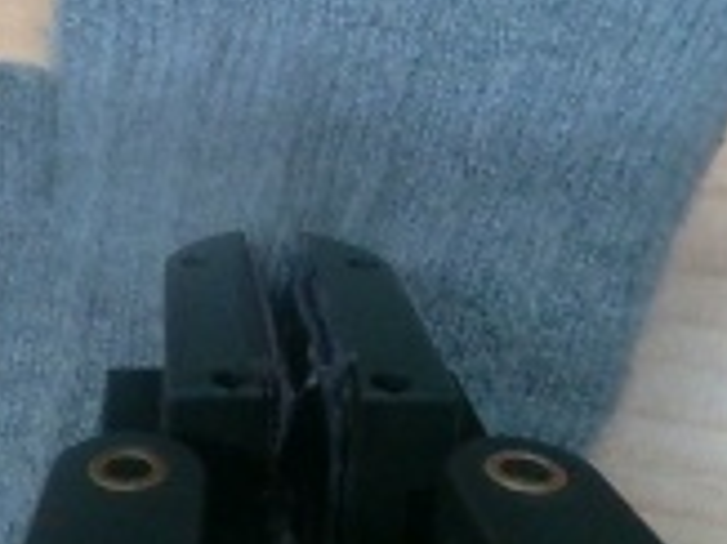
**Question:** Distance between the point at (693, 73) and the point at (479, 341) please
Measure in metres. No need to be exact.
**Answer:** 0.03 metres

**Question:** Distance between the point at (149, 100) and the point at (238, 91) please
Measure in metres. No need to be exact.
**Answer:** 0.01 metres

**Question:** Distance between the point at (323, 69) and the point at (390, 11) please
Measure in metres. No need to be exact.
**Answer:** 0.01 metres

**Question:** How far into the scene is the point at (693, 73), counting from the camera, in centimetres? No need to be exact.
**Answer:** 11 centimetres

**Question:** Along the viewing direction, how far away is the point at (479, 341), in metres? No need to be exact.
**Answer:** 0.10 metres

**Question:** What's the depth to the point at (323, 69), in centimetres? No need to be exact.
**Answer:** 11 centimetres

